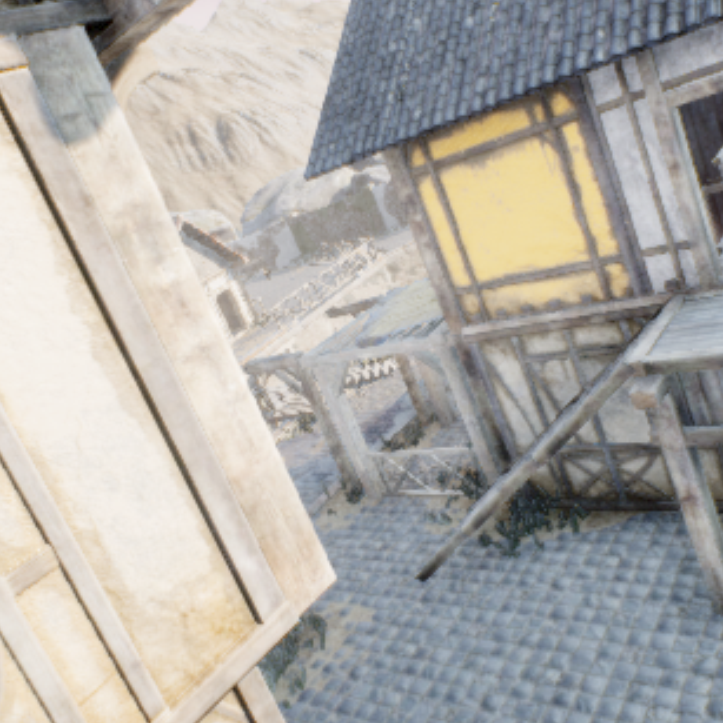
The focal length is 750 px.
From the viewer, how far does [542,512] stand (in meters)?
11.5

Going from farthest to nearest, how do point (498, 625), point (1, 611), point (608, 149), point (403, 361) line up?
point (403, 361) > point (498, 625) > point (608, 149) > point (1, 611)

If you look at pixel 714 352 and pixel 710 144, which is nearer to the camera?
pixel 714 352

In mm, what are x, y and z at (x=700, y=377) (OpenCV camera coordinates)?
(3272, 148, 7303)

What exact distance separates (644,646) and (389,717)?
2.96 meters

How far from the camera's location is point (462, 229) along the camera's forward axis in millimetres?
10202

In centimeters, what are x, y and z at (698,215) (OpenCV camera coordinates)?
(375, -164, 837)

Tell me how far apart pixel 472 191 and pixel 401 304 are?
3973 mm

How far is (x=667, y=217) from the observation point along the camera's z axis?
8589 mm

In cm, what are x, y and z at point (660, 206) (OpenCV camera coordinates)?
(340, -178, 855)

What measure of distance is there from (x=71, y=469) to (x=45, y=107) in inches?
60.3

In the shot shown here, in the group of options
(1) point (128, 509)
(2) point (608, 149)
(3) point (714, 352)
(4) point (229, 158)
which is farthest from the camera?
(4) point (229, 158)

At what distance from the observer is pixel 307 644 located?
1056cm

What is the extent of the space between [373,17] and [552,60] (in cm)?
397

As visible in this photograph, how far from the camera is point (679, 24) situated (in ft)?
23.5

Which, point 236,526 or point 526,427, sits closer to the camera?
point 236,526

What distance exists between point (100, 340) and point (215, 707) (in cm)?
192

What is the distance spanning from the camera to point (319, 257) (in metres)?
48.4

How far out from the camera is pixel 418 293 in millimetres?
13975

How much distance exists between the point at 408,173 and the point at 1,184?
774 centimetres

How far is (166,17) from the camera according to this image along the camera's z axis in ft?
11.4

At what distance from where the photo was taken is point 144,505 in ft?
11.1

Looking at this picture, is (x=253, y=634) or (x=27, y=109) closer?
(x=27, y=109)
